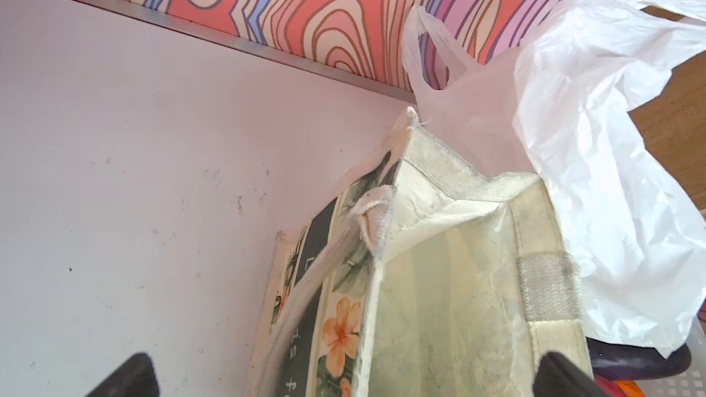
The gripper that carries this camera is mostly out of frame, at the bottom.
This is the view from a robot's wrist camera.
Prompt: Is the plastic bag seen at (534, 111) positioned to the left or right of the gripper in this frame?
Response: right

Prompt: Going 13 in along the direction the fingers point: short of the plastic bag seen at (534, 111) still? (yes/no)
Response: no

